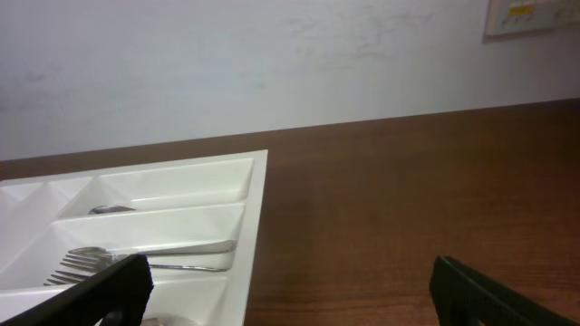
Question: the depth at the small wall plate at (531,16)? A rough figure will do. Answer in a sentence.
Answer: The small wall plate at (531,16) lies at roughly 50 cm from the camera.

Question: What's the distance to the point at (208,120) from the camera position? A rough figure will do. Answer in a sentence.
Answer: The point at (208,120) is at a depth of 63 cm.

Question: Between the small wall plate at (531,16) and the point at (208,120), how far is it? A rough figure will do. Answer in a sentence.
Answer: The segment joining the point at (208,120) and the small wall plate at (531,16) has a length of 62 cm.

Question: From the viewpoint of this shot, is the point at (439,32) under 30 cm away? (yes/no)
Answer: No

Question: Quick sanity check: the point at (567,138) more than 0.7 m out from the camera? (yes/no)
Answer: No

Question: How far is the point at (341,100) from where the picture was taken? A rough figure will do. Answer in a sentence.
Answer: The camera is separated from the point at (341,100) by 60 cm.

